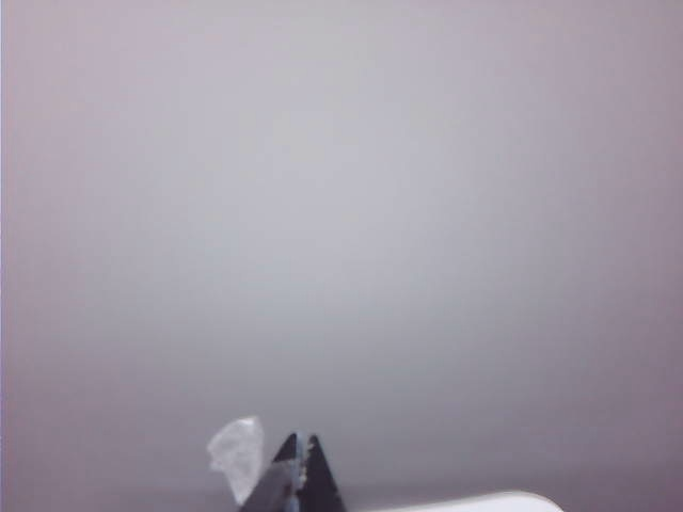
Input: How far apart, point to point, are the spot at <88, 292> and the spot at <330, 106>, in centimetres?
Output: Approximately 36.6 cm.
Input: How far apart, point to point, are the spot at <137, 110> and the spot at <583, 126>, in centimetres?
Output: Approximately 51.0 cm.
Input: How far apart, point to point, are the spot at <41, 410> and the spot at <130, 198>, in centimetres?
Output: Approximately 31.0 cm.
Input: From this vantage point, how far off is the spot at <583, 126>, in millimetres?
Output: That's 575 mm.
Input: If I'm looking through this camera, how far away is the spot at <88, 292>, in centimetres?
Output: Approximately 59.0 cm.
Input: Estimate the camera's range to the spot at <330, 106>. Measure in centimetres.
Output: About 54.7 cm.
